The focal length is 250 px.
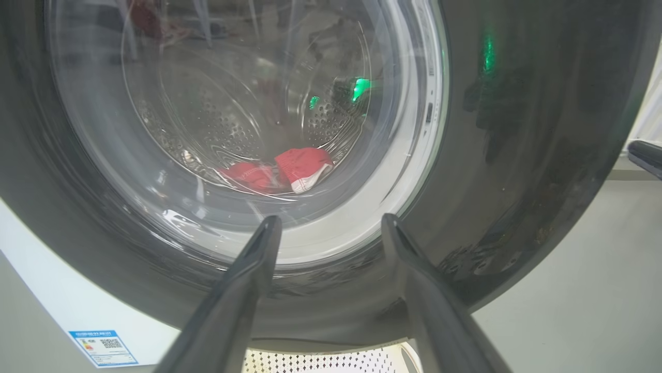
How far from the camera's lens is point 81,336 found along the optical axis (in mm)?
366

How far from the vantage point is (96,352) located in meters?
0.39

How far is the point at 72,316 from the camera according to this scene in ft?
1.11

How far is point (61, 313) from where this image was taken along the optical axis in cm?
33.3

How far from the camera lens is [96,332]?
366 millimetres

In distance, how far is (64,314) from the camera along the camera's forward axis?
13.22 inches

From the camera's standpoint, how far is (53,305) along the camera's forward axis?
32.4 centimetres

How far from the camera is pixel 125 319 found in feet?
1.18
